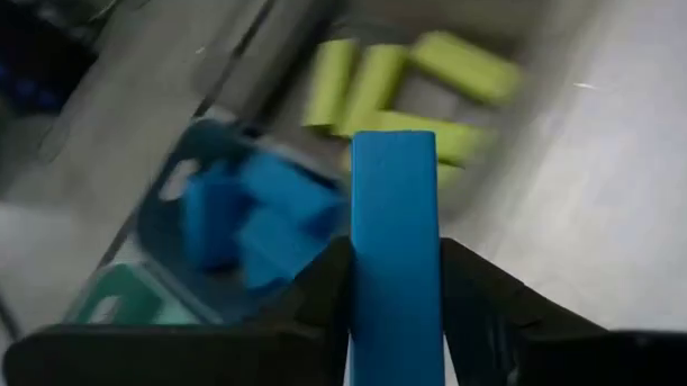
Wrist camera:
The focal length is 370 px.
Can you estimate how far the blue bar block located at 394,216 is from point 440,266?
Answer: 1.7 cm
I need the actual distance from point 607,317 to point 105,48, not the on-screen one.
a) 185.2 cm
b) 275.7 cm
Answer: b)
Is point 105,48 farther from the camera than point 440,266, or is it the other way around?
a) point 440,266
b) point 105,48
Answer: b)
Camera-to-blue bar block located at 394,216 range?
a) 9.5 cm
b) 18.9 cm
Answer: a)
Compute the depth of point 577,238 in camera coordinates.
a) 36.8 cm
b) 19.7 cm
Answer: b)
What's the distance to point 544,126 from the camera position?
a) 10.4 cm
b) 22.4 cm
Answer: b)
